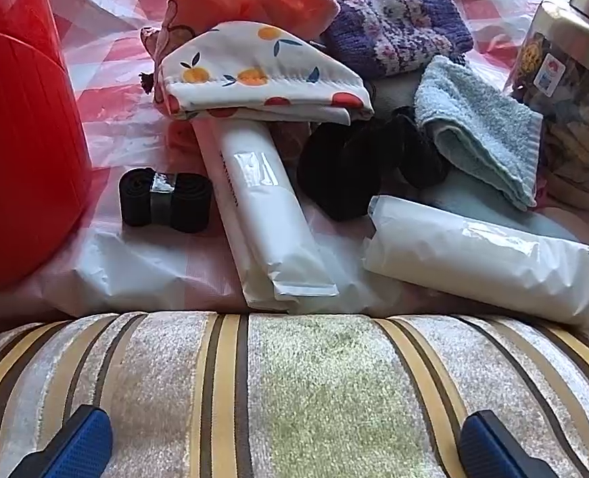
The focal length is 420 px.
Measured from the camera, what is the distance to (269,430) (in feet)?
0.360

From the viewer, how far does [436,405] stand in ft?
0.384

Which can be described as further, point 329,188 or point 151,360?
point 329,188

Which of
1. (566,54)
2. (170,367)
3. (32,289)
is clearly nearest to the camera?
(170,367)

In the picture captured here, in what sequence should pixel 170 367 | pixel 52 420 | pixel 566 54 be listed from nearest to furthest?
pixel 52 420 → pixel 170 367 → pixel 566 54

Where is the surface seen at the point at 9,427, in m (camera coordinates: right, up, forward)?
(-0.094, -0.059, 0.103)

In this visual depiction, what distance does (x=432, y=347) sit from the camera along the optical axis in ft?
0.469

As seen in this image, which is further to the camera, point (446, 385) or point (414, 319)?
point (414, 319)

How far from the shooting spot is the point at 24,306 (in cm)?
18.8

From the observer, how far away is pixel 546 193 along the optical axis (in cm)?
30.2

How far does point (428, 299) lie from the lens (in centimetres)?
20.6

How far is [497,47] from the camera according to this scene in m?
0.500

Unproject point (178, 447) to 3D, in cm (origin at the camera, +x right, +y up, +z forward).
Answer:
(-3.3, -5.7, 10.3)

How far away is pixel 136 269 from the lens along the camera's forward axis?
20.9 centimetres

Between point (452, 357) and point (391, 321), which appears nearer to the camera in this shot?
point (452, 357)

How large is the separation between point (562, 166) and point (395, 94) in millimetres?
149

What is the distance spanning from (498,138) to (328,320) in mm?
188

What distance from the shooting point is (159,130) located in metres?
0.286

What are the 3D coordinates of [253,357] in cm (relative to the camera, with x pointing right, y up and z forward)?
(-1.4, -4.0, 13.6)

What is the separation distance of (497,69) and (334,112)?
0.382 m

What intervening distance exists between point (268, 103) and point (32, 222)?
0.449ft

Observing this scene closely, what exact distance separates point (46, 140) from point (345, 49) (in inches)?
7.66

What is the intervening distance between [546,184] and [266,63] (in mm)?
240
